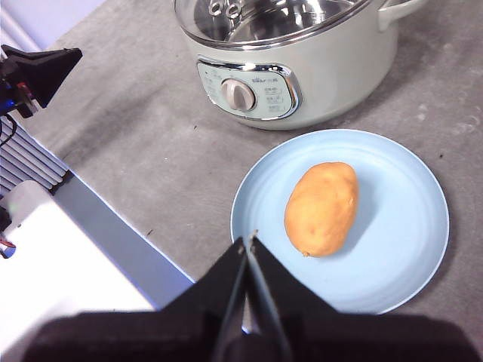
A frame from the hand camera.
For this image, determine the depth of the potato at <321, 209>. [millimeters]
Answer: 293 millimeters or so.
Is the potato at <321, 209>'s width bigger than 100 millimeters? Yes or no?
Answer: no
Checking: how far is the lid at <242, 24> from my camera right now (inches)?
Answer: Around 18.3 inches.
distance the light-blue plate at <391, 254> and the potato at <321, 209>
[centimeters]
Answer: They're about 8.1 centimeters apart.
